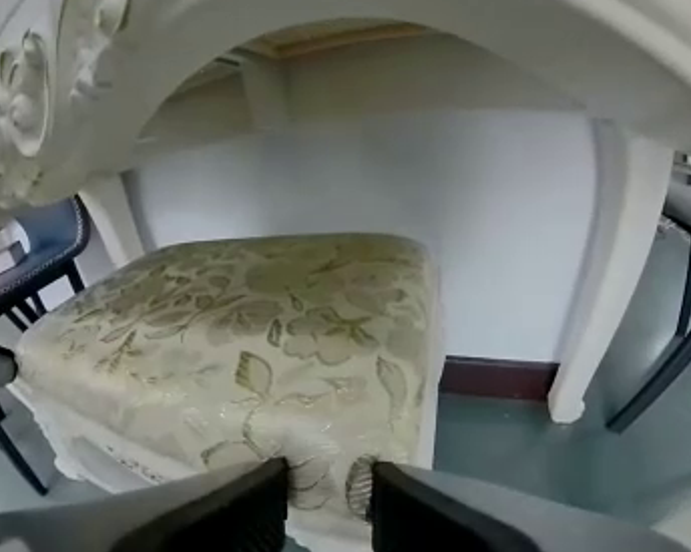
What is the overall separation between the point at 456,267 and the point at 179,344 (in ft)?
1.53

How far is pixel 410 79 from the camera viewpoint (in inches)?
15.58

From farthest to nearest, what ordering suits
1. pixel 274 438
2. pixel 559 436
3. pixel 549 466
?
pixel 559 436, pixel 549 466, pixel 274 438

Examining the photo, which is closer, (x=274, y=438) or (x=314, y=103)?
(x=274, y=438)

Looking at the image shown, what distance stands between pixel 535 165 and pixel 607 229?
13.6cm

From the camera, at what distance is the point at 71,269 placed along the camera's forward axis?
1.714 feet

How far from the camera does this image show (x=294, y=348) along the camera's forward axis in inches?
4.65

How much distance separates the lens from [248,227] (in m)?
0.57

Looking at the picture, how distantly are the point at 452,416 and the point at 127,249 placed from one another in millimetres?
783

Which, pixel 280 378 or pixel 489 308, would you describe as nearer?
pixel 280 378

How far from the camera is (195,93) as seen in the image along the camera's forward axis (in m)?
0.44

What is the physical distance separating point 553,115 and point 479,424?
1.769 feet

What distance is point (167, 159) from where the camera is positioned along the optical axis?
0.54 meters

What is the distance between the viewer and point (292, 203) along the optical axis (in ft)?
1.73

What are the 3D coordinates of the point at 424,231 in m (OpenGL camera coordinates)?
(0.128, 0.073, -0.493)

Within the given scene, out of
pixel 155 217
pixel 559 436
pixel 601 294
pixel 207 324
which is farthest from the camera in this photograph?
pixel 155 217

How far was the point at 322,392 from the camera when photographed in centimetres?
10.4

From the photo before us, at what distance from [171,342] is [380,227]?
0.42 meters

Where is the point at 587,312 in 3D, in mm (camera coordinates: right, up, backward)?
(371, -44, -400)

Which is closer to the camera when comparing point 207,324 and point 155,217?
point 207,324

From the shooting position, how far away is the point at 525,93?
1.196 ft

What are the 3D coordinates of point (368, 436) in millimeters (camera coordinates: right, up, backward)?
(8, -55, -96)

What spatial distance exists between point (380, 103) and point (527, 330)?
17.95 inches
